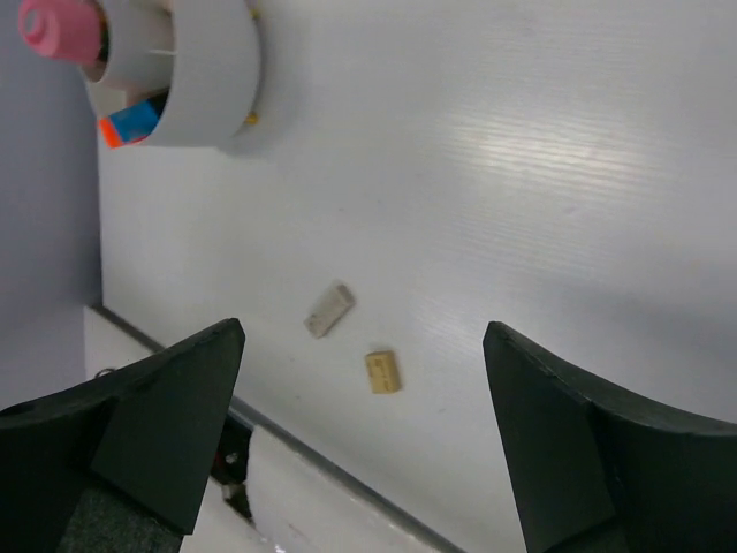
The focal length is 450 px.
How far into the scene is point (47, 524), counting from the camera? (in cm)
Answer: approximately 6.7 centimetres
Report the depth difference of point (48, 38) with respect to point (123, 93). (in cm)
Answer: approximately -8.1 centimetres
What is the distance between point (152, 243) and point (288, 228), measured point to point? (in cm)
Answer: approximately 24.7 centimetres
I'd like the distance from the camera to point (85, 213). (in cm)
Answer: approximately 65.3 centimetres
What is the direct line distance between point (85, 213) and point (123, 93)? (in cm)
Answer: approximately 34.3 centimetres
